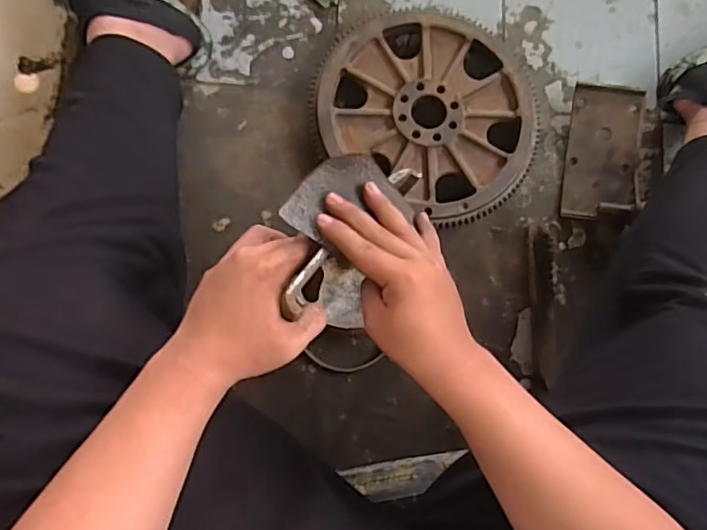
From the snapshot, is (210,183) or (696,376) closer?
(696,376)

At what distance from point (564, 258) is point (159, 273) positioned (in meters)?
0.53

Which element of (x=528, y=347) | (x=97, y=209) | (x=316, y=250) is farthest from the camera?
(x=528, y=347)

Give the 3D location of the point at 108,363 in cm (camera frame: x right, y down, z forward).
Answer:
(-19.9, 8.3, 52.7)

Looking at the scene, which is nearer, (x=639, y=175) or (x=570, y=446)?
(x=570, y=446)

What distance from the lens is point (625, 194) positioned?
2.614 feet

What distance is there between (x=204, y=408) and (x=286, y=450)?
0.11 m

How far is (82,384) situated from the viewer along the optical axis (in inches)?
19.70

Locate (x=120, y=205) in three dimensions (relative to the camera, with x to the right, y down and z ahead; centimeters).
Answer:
(-22.8, -5.8, 64.3)

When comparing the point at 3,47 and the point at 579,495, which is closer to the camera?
the point at 579,495

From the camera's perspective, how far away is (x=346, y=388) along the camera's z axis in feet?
2.61

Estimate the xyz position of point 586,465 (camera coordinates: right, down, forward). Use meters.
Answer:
(0.175, 0.151, 0.413)

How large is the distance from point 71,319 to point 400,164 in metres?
0.45

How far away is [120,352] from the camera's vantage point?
54.2 cm

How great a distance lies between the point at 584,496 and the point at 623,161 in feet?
1.83

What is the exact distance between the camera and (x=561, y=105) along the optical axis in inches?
33.29

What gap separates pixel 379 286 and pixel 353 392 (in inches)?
14.26

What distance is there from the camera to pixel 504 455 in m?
0.43

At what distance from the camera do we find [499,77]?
0.82 m

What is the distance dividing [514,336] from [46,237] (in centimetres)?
56.5

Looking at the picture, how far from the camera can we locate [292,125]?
2.794 feet

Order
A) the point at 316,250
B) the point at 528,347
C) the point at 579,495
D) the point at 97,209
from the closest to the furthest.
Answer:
the point at 579,495
the point at 316,250
the point at 97,209
the point at 528,347

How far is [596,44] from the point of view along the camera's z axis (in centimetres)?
85.6
